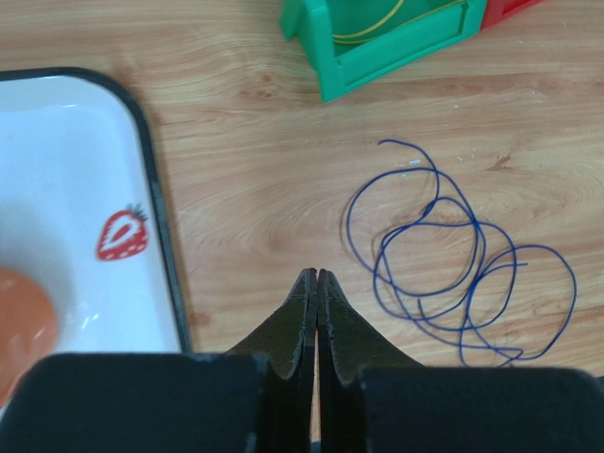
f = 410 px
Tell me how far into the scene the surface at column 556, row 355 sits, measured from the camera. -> 34.9 cm
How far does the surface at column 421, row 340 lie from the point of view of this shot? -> 32.7 cm
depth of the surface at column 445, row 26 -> 26.2 cm
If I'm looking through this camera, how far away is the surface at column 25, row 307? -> 25.0 cm
